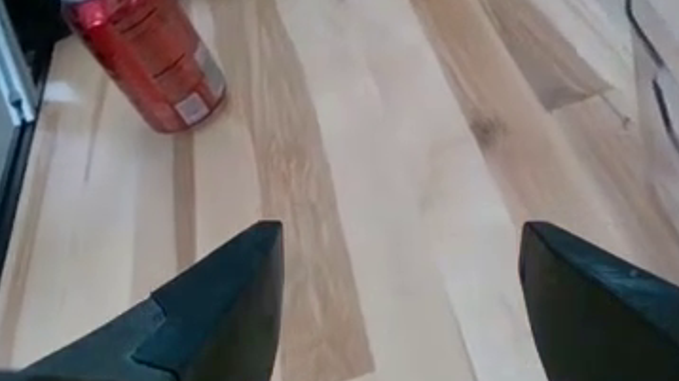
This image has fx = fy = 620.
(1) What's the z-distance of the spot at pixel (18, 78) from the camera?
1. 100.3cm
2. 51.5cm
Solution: 2.
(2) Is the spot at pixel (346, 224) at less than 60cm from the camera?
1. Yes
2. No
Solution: 1.
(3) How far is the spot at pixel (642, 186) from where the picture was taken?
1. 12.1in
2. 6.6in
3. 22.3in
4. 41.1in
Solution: 1.
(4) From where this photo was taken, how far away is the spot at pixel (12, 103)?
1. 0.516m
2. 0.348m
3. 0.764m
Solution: 1.
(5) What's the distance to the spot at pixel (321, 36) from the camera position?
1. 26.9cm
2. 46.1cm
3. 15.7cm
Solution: 2.
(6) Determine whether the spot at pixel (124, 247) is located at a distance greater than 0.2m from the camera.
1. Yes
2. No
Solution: 1.
